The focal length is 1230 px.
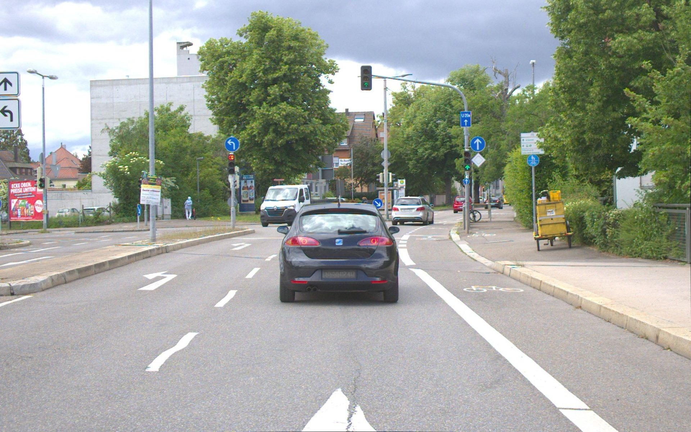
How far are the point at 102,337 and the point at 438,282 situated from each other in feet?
33.4

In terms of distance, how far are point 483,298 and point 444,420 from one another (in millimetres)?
10593

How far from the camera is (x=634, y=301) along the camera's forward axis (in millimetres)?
16700

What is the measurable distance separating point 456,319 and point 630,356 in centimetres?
385

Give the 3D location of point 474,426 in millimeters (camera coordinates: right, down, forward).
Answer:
(915, 1489, 8602)

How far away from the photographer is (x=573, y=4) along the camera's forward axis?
28.2 m

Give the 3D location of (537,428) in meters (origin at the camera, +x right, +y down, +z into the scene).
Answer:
(1.32, 1.46, 8.37)

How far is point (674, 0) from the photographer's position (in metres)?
27.4

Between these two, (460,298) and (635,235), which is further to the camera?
(635,235)

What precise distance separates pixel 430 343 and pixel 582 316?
3781 millimetres

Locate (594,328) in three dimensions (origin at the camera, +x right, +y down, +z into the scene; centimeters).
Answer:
(302, 140, 1480)

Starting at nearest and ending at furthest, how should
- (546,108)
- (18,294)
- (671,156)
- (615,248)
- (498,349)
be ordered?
(498,349)
(18,294)
(671,156)
(615,248)
(546,108)

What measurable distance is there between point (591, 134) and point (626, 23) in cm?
257

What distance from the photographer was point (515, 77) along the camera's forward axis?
6414cm

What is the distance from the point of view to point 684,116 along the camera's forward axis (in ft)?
87.8

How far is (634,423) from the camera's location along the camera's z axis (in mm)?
8675

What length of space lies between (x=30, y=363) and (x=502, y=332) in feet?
18.4

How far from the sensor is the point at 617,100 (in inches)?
1074

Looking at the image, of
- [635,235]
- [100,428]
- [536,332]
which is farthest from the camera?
[635,235]

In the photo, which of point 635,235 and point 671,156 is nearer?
point 671,156

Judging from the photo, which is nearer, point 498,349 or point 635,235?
point 498,349

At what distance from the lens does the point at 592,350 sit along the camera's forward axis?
12801 mm

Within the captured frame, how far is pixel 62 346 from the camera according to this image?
13.0m
